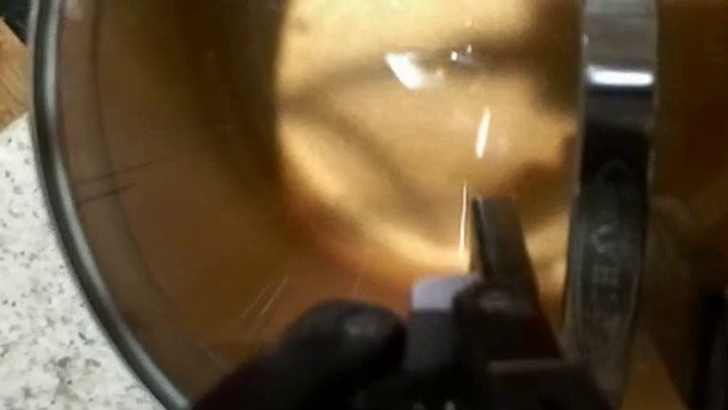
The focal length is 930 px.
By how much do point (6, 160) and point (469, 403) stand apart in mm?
370

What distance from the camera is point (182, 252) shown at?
27.4 centimetres

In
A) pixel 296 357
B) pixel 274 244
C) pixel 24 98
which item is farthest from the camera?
pixel 24 98

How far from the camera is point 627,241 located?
14.7 cm

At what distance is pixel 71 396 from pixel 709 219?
32.8cm

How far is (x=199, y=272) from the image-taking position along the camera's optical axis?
277 mm

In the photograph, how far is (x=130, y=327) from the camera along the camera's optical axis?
23.5 cm

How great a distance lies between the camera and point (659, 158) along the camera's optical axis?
32.9 centimetres

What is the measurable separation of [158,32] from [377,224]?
0.382 ft

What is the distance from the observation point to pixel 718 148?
323 millimetres

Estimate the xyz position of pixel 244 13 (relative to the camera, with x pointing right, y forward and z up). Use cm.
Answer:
(-4.0, 31.3, 6.5)

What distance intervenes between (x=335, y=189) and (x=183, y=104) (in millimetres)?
74

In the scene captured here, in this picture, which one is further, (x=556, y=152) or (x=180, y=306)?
(x=556, y=152)

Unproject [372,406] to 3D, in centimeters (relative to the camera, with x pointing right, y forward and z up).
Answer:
(0.1, 11.8, -2.5)

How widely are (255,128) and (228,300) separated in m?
0.072

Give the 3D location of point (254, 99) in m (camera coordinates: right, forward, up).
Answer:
(-0.038, 0.327, 0.037)

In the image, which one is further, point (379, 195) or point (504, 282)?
point (379, 195)

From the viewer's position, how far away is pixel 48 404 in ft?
1.611

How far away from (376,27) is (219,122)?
0.064 meters

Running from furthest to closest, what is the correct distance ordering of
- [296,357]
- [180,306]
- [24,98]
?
[24,98], [180,306], [296,357]

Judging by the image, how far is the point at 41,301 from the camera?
46.4 cm

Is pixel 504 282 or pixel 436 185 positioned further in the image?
pixel 436 185

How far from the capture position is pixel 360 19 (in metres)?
0.324
